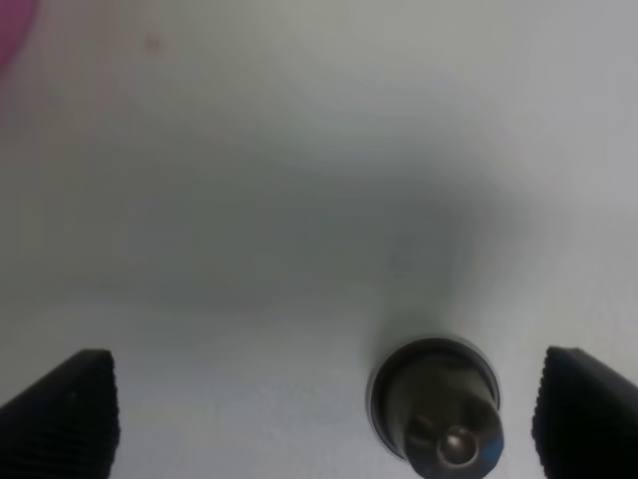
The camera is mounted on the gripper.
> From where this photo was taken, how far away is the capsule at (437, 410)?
135 millimeters
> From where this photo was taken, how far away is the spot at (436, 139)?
164 millimeters
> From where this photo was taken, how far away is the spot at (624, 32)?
162 millimeters
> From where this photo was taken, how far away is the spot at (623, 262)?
167 millimeters
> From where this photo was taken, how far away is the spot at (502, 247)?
166 millimeters
